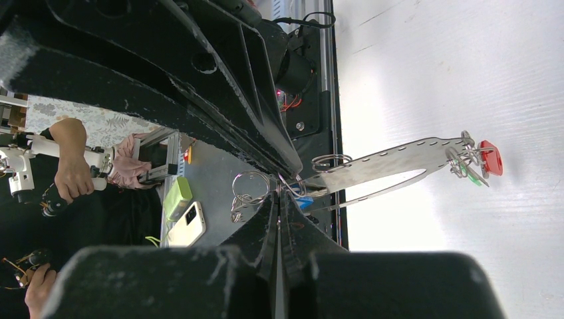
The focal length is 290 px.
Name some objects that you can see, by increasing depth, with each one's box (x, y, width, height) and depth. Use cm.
1. white smartphone: [168, 201, 38, 46], 65.6 cm
2. green box: [163, 177, 29, 45], 69.4 cm
3. pink cloth: [108, 134, 48, 55], 91.4 cm

